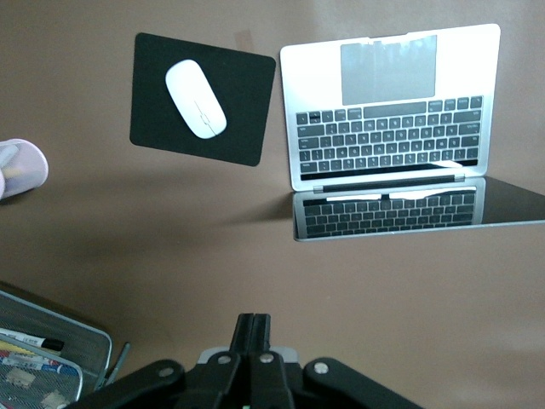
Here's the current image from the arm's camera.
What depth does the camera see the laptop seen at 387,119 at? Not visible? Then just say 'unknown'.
I'd say 48.5 centimetres.
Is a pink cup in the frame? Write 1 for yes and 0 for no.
1
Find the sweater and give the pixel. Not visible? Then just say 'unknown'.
unknown
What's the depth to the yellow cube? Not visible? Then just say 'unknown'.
unknown
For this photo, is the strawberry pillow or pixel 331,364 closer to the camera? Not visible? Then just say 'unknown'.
unknown
